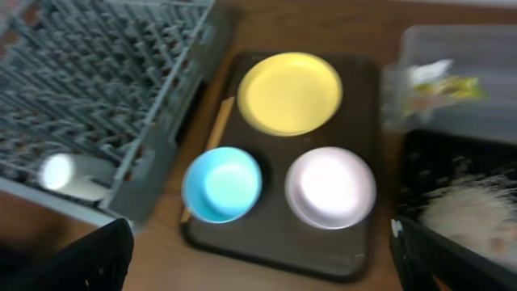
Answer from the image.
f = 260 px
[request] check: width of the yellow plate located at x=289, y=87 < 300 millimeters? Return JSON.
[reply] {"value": true}
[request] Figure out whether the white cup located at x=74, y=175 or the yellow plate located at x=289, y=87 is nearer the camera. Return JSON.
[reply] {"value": "white cup"}
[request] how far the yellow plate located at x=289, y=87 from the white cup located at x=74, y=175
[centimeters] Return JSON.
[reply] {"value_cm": 39.0}
